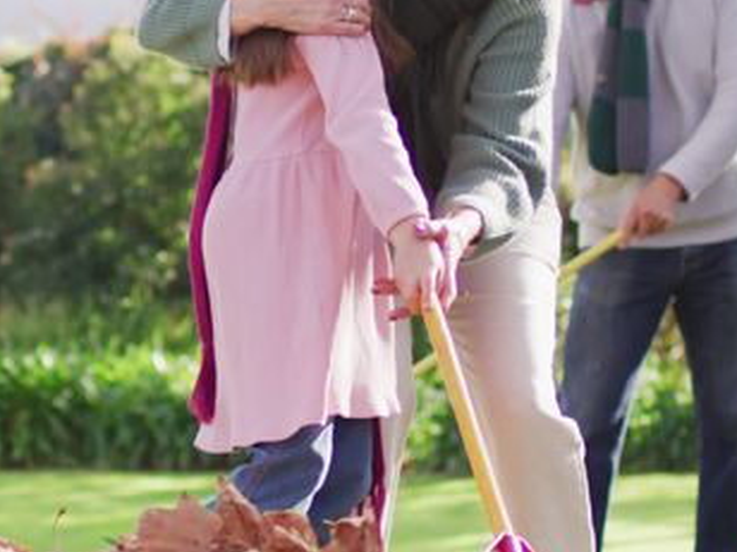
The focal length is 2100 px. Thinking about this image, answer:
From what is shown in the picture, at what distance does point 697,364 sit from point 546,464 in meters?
1.32

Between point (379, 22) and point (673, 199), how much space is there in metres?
1.34

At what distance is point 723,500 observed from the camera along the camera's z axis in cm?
502

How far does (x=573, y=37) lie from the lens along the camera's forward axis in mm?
5282

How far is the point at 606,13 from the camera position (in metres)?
5.22

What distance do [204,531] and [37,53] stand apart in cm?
1446

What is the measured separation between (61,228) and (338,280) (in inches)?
490

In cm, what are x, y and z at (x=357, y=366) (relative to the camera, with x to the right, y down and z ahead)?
(-2, 16, 364)

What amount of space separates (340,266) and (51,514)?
6.01m

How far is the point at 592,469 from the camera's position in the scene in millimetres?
4998

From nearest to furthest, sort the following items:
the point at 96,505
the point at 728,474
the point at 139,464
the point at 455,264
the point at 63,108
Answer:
the point at 455,264
the point at 728,474
the point at 96,505
the point at 139,464
the point at 63,108

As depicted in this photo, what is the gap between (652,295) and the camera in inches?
199

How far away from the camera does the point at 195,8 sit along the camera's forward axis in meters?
3.69

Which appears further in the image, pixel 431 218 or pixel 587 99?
pixel 587 99

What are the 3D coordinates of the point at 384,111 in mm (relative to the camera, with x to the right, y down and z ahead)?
(26, -281, 3561)

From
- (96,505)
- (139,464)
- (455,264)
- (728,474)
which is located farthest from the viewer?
(139,464)

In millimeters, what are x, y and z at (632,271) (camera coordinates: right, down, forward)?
(632, -13, 5055)

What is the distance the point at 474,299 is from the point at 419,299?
442 mm

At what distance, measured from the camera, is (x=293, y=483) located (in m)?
3.60

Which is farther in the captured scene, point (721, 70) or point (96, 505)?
point (96, 505)

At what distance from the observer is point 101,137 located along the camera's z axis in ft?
52.1

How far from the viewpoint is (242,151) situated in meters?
3.72

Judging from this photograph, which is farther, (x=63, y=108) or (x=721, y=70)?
(x=63, y=108)
